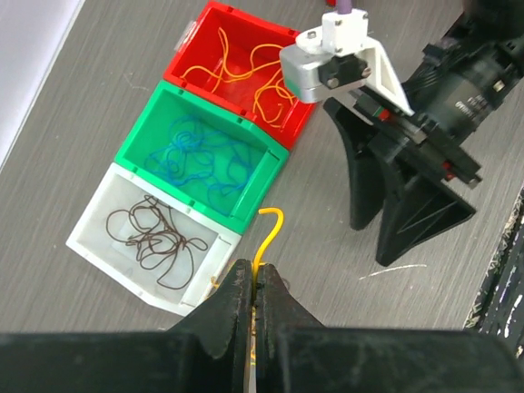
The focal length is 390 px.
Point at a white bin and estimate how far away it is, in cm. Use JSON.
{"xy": [123, 190], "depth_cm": 51.5}
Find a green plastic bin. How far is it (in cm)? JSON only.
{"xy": [146, 154], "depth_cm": 52.5}
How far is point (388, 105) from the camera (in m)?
0.239
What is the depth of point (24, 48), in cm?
60.6
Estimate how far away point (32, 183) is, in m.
0.613
